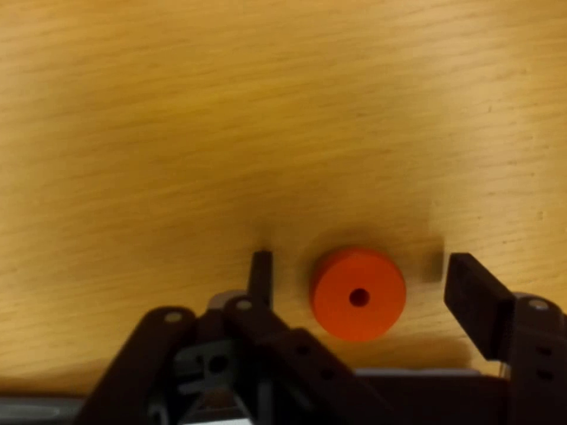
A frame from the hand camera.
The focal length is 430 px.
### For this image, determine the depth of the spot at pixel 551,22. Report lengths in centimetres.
15.4 centimetres or so.

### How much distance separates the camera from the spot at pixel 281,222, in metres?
Estimated at 0.165 metres.

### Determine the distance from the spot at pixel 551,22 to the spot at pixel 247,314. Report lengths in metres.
Roughly 0.146 metres in a straight line.

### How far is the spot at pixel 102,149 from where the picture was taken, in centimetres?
About 15.3 centimetres from the camera.

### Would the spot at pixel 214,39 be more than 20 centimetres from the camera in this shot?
No

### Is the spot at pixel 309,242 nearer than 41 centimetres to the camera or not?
Yes

